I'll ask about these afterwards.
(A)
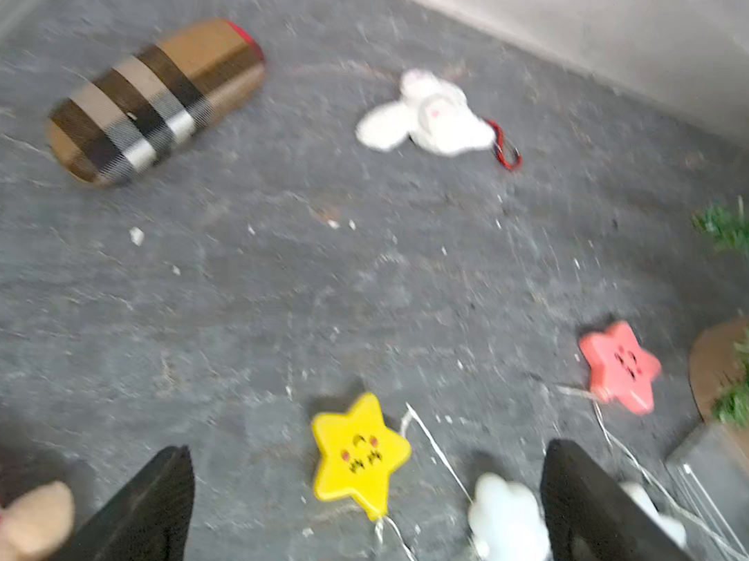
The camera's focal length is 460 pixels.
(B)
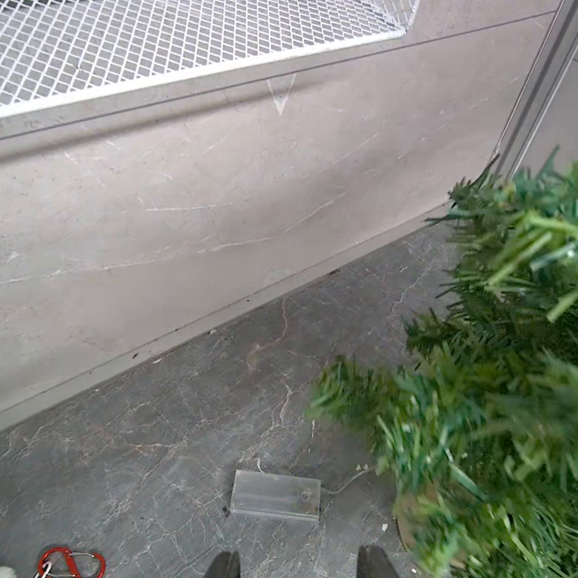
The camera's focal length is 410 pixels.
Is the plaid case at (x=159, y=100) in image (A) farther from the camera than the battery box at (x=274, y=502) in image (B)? no
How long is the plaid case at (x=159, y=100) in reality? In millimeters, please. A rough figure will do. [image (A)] approx. 156 mm
